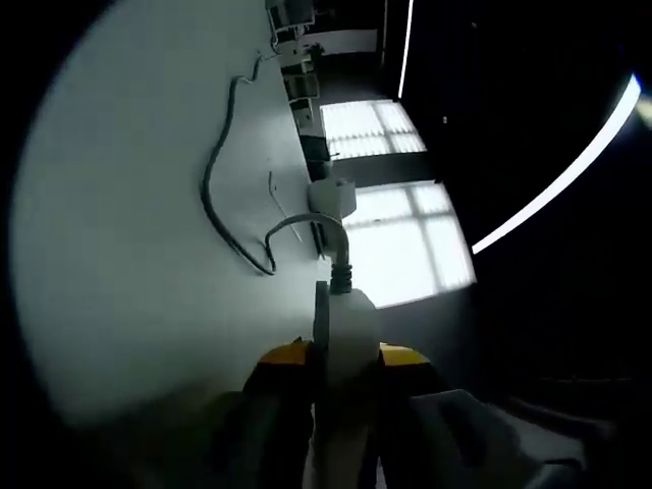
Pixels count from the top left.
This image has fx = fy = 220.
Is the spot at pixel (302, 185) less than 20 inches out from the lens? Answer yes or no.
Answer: no
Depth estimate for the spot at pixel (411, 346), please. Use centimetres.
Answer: 251.6 centimetres
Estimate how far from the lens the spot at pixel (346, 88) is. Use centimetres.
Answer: 405.8 centimetres
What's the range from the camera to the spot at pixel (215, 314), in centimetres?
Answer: 16.5 centimetres
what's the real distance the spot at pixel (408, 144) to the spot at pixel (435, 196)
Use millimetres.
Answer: 1169 millimetres
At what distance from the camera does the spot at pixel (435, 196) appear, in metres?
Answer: 3.155 metres
